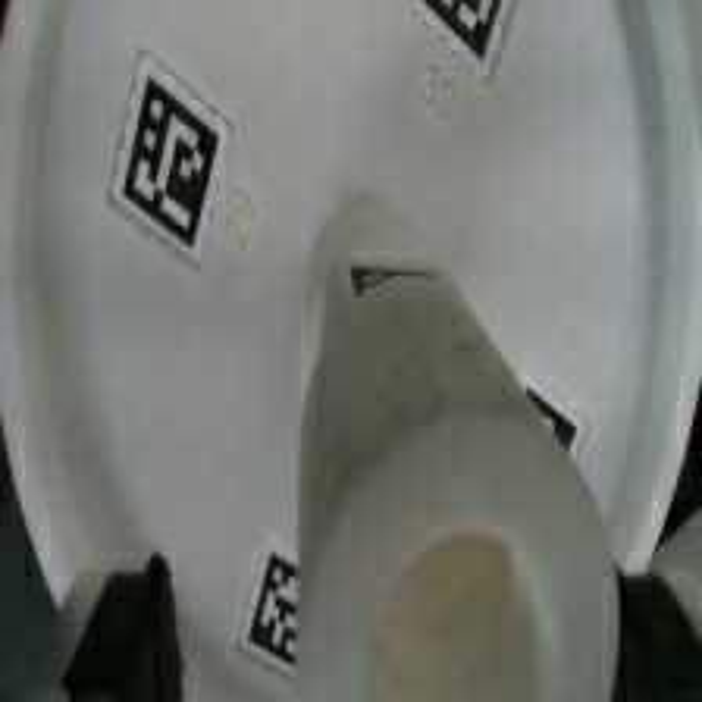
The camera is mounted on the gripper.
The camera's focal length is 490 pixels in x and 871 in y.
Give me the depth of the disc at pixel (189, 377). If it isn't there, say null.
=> 6.0 inches.
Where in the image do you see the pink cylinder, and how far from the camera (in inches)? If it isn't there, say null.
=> null
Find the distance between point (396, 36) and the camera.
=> 5.5 inches.
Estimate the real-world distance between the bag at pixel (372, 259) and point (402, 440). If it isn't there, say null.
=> null
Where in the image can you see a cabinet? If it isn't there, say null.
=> null
